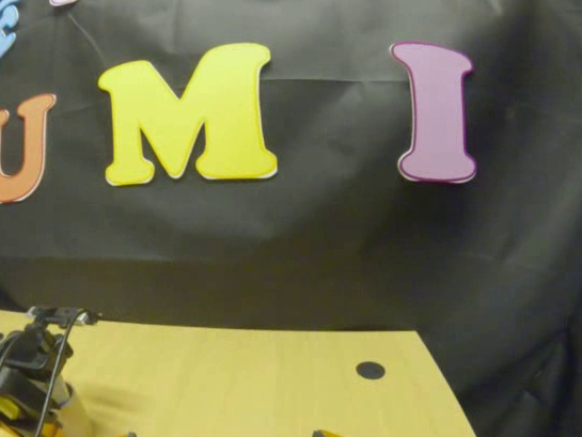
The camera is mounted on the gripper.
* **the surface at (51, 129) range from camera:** 665 mm.
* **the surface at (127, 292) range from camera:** 707 mm.
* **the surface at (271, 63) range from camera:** 601 mm.
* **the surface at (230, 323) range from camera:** 724 mm.
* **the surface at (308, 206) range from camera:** 646 mm.
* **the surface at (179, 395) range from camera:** 475 mm.
